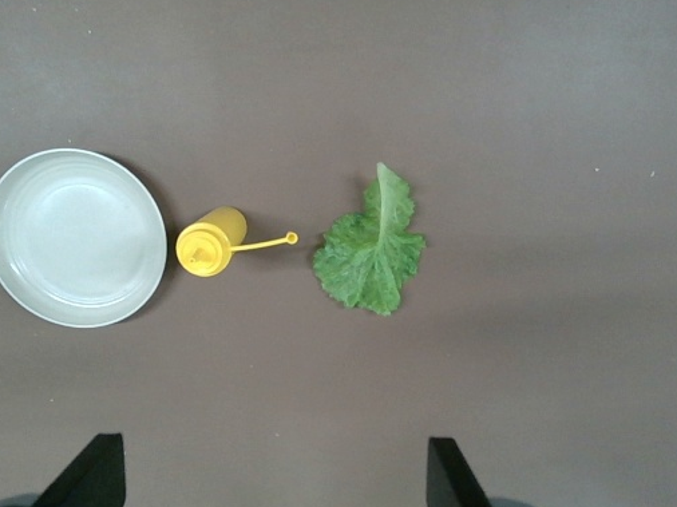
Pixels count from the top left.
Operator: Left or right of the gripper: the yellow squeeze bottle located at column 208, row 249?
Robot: The yellow squeeze bottle located at column 208, row 249? left.
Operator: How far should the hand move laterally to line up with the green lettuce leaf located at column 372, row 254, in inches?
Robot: It's 3.1 in to the right.
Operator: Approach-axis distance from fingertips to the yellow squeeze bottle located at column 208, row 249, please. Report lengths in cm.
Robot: Roughly 27.7 cm.
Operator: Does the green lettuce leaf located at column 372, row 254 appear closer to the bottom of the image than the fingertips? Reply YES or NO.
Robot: NO.
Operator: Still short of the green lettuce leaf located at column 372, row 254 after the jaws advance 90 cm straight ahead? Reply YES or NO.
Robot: NO.
